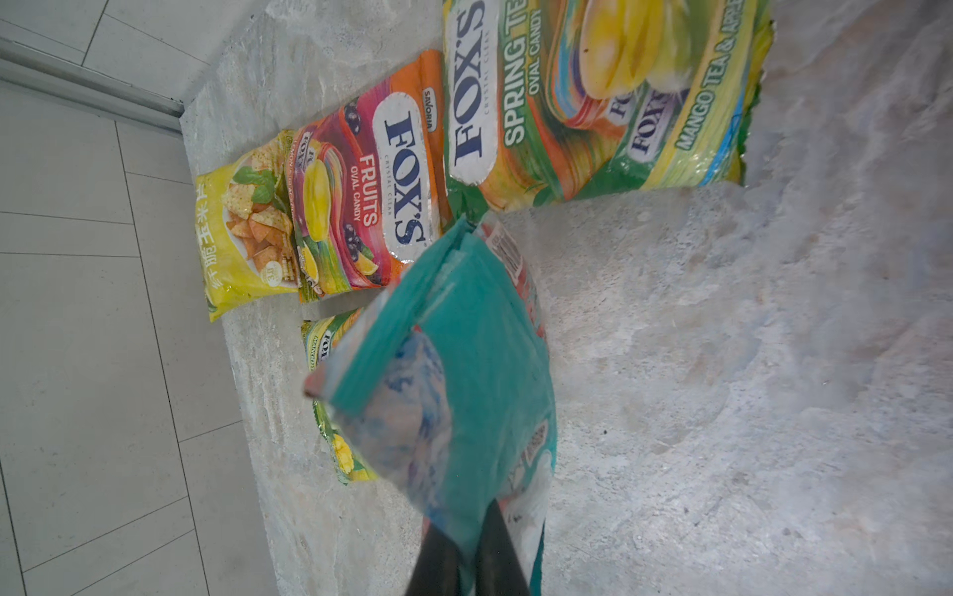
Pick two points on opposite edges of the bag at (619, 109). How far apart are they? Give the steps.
Real size ≈ 13.2 cm
Edge pixels: (447, 109), (750, 109)
Size in pixels = 750 - 447 = 303 px
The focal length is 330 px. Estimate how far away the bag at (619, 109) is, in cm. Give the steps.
Depth = focal length * real size / size in pixels = 330 * 13.2 / 303 = 14.4 cm
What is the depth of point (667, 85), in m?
0.13
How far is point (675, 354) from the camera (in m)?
0.17
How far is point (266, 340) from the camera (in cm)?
34.6
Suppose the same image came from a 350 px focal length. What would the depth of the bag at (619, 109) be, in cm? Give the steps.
Depth = focal length * real size / size in pixels = 350 * 13.2 / 303 = 15.2 cm
